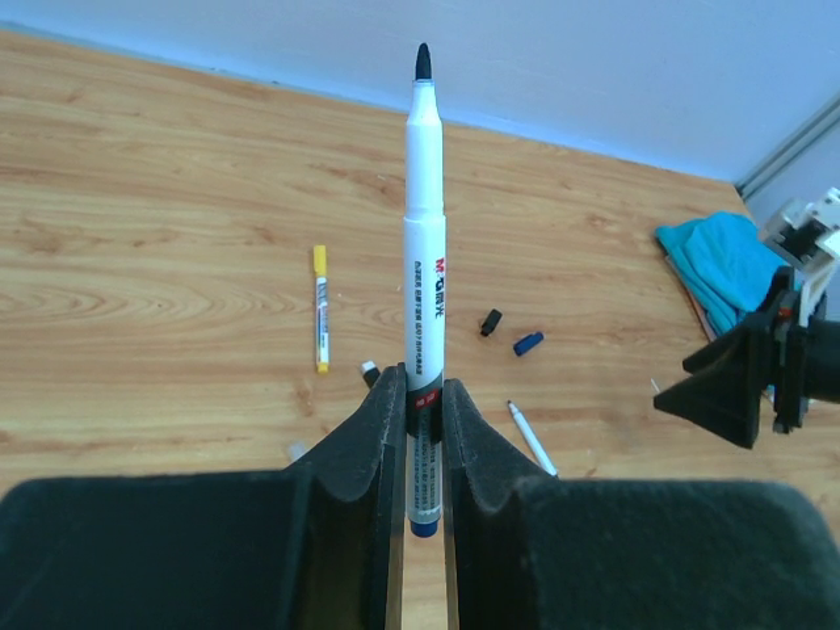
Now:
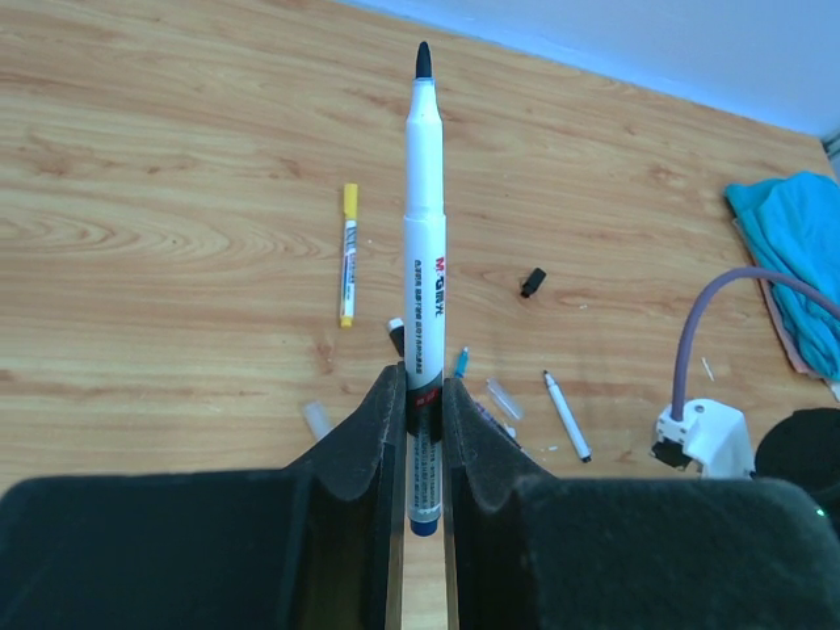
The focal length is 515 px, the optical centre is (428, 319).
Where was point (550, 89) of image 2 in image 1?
[492, 155]
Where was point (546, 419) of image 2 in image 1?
[514, 444]
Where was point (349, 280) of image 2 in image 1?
[323, 330]
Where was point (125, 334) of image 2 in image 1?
[117, 391]
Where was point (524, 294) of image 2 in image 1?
[483, 333]
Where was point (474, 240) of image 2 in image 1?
hidden
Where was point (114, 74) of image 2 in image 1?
[100, 162]
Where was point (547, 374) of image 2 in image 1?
[511, 403]
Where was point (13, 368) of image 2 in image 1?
[11, 429]
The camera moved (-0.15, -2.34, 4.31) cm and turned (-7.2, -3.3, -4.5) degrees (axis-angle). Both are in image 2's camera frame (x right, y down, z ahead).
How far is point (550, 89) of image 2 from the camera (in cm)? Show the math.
In image 1: (492, 155)
Lens distortion: small
Corrected for the turn = (492, 155) rotated by (7.2, 3.3, 4.5) degrees = (542, 86)
Shift in x = 542 - 550 = -8 px, too small to triangulate
Depth by eye ~ 63.8 cm
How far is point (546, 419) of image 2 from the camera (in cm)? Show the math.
In image 1: (514, 444)
Lens distortion: small
Corrected for the turn = (514, 444) rotated by (7.2, 3.3, 4.5) degrees = (535, 386)
Shift in y = 386 - 419 = -33 px
Pixels from centre = 386 - 319 = 67 px
Depth = (focal length * move down - pixels from centre * move ahead) / shift = (515 * (-2.34) - 67 * 4.31) / (-33) = (-1205.1 - 288.77) / (-33) = -1493.87 / (-33) = 45.3 cm
